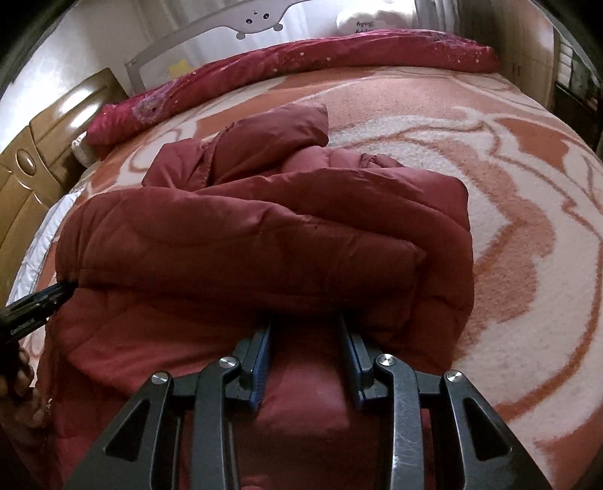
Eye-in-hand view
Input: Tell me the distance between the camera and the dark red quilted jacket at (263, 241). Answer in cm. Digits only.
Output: 10.1
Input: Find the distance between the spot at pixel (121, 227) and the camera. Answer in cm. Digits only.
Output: 11.3
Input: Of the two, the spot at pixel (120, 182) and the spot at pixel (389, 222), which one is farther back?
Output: spot at pixel (120, 182)
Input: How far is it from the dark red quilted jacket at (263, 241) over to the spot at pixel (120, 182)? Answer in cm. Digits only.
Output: 55.9
